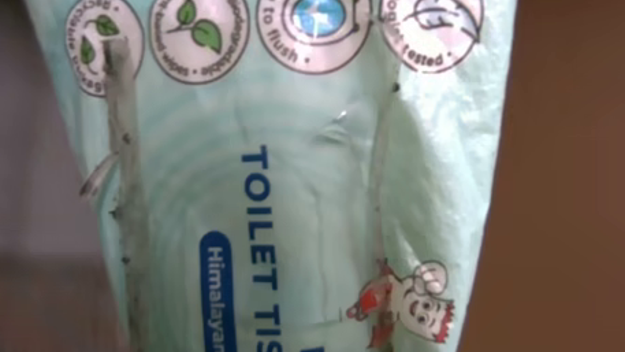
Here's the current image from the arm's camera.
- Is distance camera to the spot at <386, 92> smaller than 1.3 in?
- no
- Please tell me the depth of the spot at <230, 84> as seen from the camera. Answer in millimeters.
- Approximately 64 mm.
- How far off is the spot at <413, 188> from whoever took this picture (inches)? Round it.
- Approximately 3 in.
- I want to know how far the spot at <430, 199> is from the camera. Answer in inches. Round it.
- The depth is 3 in.
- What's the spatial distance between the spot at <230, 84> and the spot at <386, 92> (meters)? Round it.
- Roughly 0.02 m in a straight line.
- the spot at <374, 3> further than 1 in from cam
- yes
